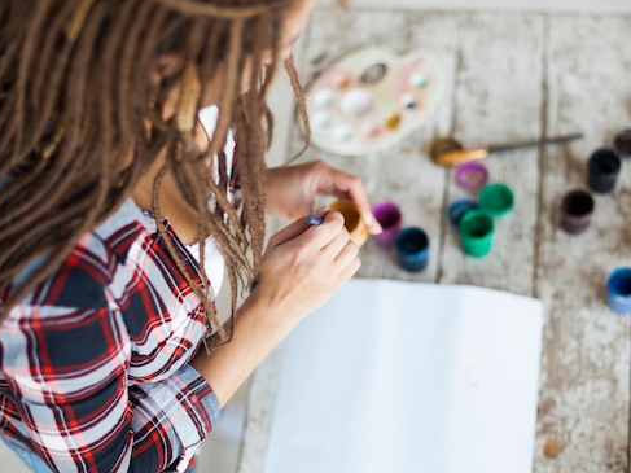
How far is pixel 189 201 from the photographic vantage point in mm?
834

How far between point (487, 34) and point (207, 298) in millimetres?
852

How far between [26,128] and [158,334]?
26cm

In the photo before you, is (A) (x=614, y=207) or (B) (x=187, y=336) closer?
(B) (x=187, y=336)

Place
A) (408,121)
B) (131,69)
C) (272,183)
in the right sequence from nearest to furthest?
(131,69) → (272,183) → (408,121)

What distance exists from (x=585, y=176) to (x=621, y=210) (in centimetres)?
8

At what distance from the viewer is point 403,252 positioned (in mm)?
1337

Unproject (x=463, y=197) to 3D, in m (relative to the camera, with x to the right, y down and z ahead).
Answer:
(0.24, -0.06, 1.42)

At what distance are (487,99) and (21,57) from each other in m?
0.96

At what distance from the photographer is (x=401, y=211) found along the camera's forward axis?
1409 millimetres

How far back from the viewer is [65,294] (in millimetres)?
775

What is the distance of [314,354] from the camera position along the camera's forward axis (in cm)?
131

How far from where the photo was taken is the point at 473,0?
195cm

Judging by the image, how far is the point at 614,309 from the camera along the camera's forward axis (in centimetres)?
127

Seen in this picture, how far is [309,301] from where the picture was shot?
104 cm

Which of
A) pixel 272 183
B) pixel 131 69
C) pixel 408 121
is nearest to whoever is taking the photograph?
pixel 131 69

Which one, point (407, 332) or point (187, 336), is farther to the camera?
point (407, 332)

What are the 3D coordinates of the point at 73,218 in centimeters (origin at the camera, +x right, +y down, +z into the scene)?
(-21, -2, 77)

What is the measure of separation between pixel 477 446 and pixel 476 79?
65 centimetres

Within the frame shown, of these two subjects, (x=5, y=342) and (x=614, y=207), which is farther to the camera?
(x=614, y=207)

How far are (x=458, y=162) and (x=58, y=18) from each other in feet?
2.85

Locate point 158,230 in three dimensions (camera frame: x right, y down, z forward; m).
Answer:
(-0.15, -0.01, 0.87)

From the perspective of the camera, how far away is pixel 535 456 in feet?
3.85
